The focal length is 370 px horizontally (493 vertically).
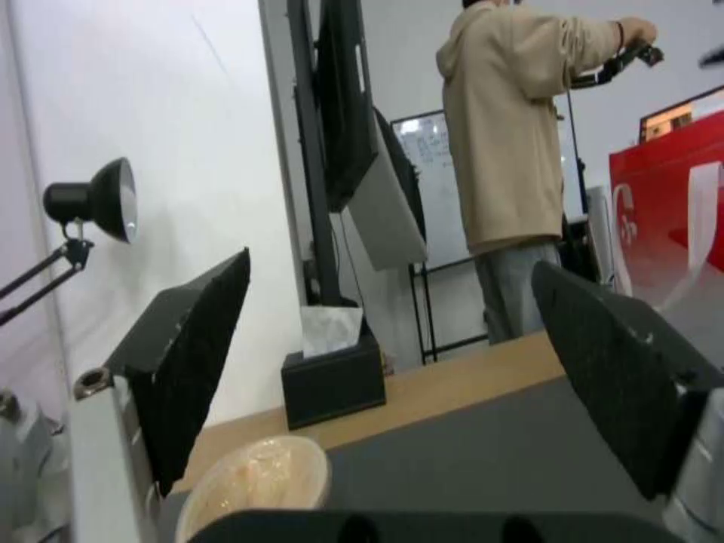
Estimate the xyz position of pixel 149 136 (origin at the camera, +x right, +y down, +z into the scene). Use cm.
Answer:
(-49.5, -23.8, 84.6)

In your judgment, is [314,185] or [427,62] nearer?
[314,185]

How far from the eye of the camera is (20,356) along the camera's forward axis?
0.80m

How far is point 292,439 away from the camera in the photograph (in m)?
0.49

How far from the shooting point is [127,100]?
2.755ft

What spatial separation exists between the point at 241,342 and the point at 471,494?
1.984 feet

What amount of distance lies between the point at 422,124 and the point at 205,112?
2366 mm

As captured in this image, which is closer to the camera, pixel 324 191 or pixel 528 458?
pixel 528 458

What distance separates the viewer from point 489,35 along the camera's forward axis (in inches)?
49.75

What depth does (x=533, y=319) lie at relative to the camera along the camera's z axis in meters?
1.32

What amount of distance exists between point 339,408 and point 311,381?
0.07 m

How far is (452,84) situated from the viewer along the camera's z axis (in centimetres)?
143.6

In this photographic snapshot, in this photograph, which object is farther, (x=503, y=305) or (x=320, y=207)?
(x=503, y=305)

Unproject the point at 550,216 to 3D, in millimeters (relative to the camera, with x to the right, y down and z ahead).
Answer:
(663, -150, 1280)

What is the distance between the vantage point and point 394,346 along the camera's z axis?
3.12 meters

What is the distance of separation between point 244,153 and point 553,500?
790 mm

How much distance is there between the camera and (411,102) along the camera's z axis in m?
3.19
